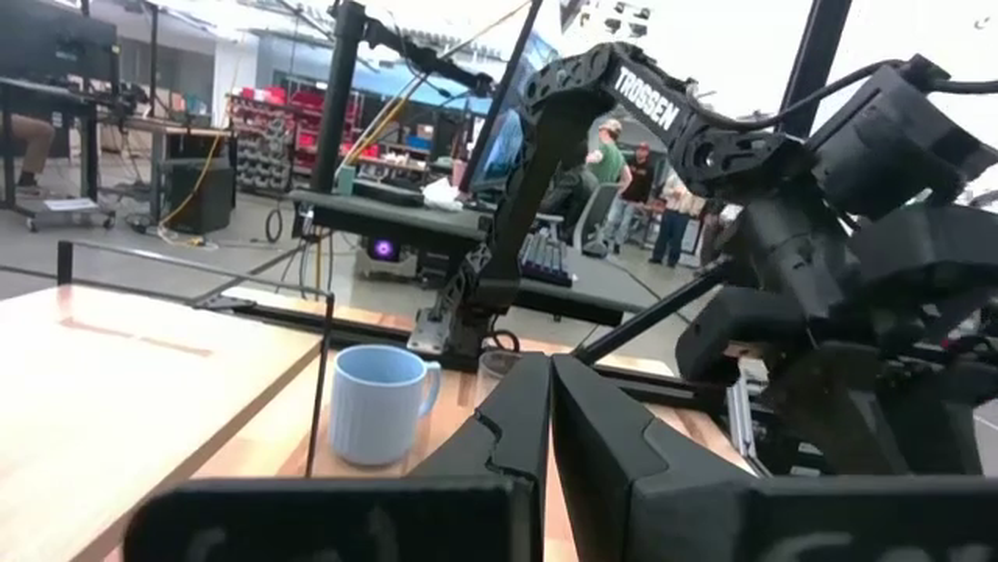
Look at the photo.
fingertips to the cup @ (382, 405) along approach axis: 28.1 cm
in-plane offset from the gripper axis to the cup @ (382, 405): left by 11.6 cm, down by 19.2 cm
